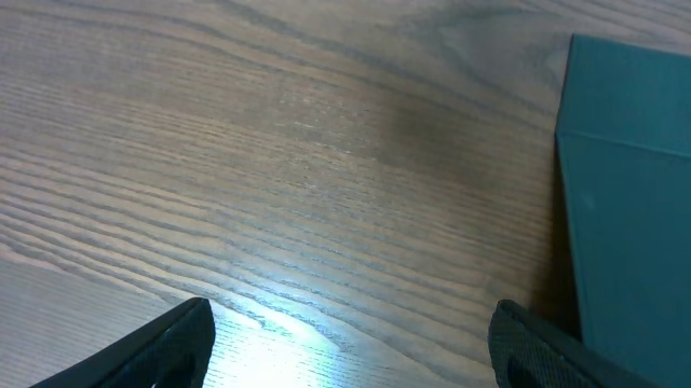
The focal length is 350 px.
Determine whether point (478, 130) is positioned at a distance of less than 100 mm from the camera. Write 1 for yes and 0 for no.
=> 0
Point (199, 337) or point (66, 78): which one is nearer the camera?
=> Point (199, 337).
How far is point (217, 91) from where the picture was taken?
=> 274 mm.
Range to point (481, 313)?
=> 254 mm.
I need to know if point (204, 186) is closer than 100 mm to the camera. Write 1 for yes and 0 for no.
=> 0
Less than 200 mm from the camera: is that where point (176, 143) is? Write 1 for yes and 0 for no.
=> 0
